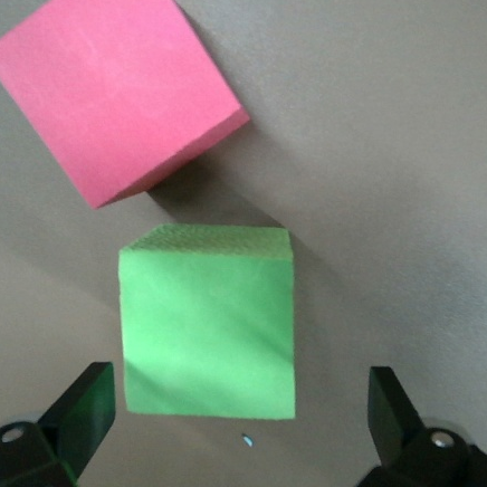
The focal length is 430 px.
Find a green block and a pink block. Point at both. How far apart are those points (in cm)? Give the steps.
Green block: at (207, 292), depth: about 14.5 cm
Pink block: at (107, 70), depth: about 13.2 cm
Difference across the image: about 7.5 cm
Depth difference = 14.5 - 13.2 = 1.3 cm
Straight-line distance = sqrt(difference across the image^2 + depth difference^2) = sqrt(7.5^2 + 1.3^2) = 7.6 cm
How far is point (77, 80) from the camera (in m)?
0.132
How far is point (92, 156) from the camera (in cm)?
13.6
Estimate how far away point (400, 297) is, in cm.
20.7
